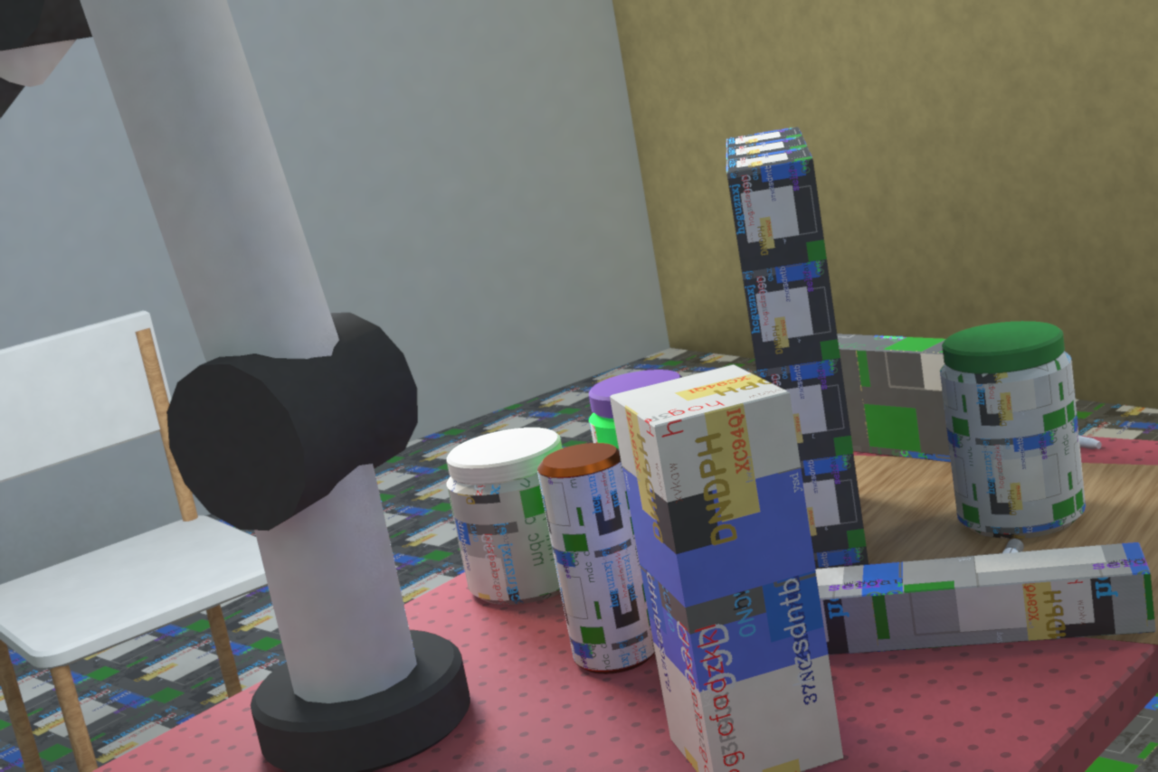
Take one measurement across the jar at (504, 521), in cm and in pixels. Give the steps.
Physical span ≈ 12.4 cm
Edges: (504, 430), (504, 604)
Span in the image = 604 - 430 = 174 px
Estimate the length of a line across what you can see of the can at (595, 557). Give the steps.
Physical span ≈ 14.0 cm
Edges: (575, 445), (616, 672)
Span in the image = √((616 - 575)² + (672 - 445)²) = 231 px
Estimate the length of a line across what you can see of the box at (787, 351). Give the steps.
Physical span ≈ 5.1 cm
Edges: (754, 356), (838, 345)
Span in the image = √((838 - 754)² + (356 - 345)²) = 85 px
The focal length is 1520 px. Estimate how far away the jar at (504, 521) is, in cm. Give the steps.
Depth = focal length · physical span / span in the image = 1520 · 12.4 / 174 = 108.3 cm
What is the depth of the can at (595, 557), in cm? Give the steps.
Depth = focal length · physical span / span in the image = 1520 · 14.0 / 231 = 92.1 cm
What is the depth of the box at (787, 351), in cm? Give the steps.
Depth = focal length · physical span / span in the image = 1520 · 5.1 / 85 = 91.2 cm
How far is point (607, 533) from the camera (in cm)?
90.2
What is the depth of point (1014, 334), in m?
1.017
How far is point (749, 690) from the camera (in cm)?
76.0
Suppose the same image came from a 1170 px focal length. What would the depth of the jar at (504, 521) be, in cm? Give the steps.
Depth = focal length · physical span / span in the image = 1170 · 12.4 / 174 = 83.4 cm
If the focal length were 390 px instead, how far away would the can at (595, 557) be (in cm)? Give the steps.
Depth = focal length · physical span / span in the image = 390 · 14.0 / 231 = 23.6 cm
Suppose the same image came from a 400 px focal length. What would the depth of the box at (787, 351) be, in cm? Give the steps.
Depth = focal length · physical span / span in the image = 400 · 5.1 / 85 = 24.0 cm
